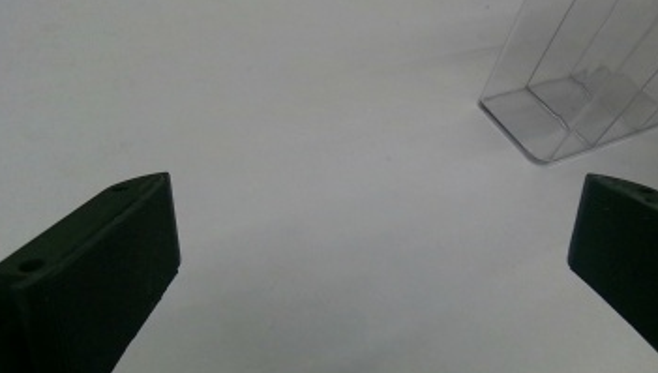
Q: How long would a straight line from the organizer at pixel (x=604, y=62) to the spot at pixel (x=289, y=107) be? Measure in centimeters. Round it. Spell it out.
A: Sixteen centimetres.
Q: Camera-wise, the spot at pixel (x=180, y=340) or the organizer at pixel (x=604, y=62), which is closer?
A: The spot at pixel (x=180, y=340).
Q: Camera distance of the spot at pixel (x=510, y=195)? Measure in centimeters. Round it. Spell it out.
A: Twenty-one centimetres.
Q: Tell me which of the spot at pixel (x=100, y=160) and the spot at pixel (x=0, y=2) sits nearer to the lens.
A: The spot at pixel (x=100, y=160).
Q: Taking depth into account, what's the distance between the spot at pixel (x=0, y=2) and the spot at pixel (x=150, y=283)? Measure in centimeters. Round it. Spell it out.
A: Thirty centimetres.
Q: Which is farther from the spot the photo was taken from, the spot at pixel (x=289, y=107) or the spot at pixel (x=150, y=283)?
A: The spot at pixel (x=289, y=107).
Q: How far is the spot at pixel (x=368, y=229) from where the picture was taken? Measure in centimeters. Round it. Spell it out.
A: Nineteen centimetres.
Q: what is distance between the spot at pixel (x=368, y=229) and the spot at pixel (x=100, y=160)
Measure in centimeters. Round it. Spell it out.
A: Thirteen centimetres.
